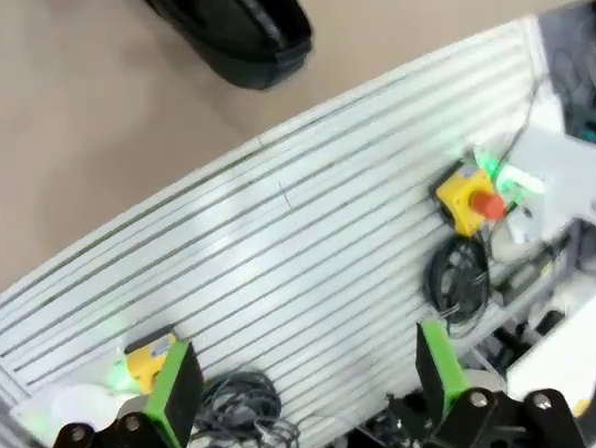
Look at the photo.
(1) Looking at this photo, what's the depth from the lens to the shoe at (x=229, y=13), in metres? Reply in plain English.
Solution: From the viewpoint of this photo, the shoe at (x=229, y=13) is 0.202 m away.
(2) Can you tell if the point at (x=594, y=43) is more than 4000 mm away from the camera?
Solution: No.
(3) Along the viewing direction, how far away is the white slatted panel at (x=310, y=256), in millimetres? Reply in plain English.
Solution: Measured from the camera, the white slatted panel at (x=310, y=256) is 552 mm away.
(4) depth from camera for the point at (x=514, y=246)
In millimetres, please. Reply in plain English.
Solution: The estimated depth of the point at (x=514, y=246) from the camera is 671 mm.
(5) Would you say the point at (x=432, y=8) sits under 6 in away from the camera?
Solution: No.
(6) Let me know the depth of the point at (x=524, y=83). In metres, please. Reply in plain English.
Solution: The point at (x=524, y=83) has a depth from the camera of 0.578 m.
